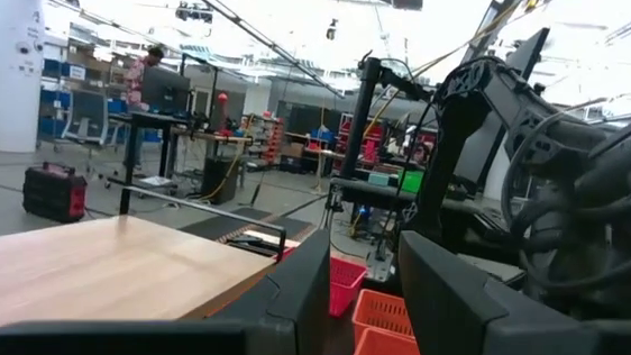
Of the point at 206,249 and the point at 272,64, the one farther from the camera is the point at 272,64.
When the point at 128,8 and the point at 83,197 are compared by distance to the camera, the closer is the point at 83,197.
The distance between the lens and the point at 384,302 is 0.56 m.
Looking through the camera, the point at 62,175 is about 3.10 m away.
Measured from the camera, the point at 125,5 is 4.62 m away.
